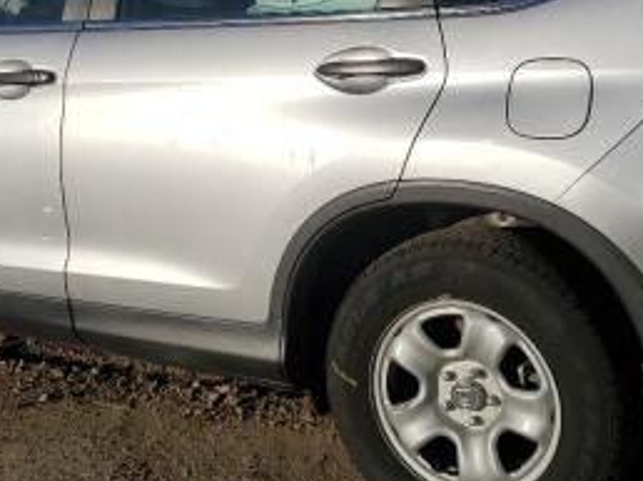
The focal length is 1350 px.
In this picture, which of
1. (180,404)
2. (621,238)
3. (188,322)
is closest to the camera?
(621,238)

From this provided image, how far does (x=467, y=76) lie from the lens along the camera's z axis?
3057mm

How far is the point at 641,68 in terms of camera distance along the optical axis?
2889 millimetres

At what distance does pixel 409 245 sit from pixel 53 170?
1.06m

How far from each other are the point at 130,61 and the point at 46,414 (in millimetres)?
1320

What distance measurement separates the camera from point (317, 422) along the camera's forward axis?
4.13 m

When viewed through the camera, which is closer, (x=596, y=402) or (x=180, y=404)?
(x=596, y=402)

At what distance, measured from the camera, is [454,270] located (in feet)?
10.2

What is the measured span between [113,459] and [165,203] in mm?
879

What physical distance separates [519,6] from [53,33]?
1.37 m

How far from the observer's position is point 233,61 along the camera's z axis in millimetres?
3363

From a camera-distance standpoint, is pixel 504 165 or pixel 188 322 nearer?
pixel 504 165

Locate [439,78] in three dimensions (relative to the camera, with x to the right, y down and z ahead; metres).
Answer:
(0.27, -0.37, 3.09)

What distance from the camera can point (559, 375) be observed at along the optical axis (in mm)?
3063

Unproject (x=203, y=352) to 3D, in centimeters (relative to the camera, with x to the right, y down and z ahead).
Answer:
(-32, 30, 362)

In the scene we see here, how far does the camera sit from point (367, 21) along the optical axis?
10.6ft

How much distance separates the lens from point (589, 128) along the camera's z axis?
2.94 metres

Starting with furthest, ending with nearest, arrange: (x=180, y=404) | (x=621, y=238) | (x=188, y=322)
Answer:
(x=180, y=404), (x=188, y=322), (x=621, y=238)

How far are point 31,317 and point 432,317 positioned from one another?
4.27 ft

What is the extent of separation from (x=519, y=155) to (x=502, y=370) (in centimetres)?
52

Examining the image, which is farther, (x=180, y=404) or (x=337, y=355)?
(x=180, y=404)

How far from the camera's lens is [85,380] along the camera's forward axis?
4545mm

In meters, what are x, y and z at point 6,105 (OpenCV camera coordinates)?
(-0.88, -0.38, 3.75)
